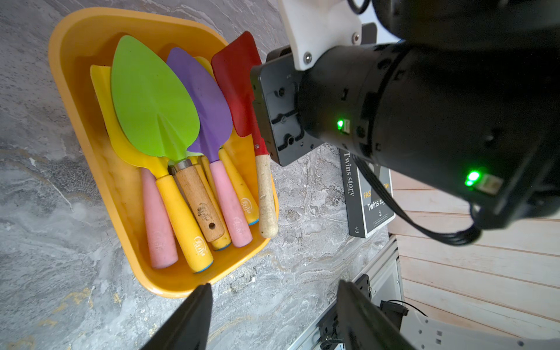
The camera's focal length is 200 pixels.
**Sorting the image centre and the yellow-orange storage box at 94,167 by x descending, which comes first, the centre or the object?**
the centre

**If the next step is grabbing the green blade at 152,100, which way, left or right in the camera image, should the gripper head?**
left

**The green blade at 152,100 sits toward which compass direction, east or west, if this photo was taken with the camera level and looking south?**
east

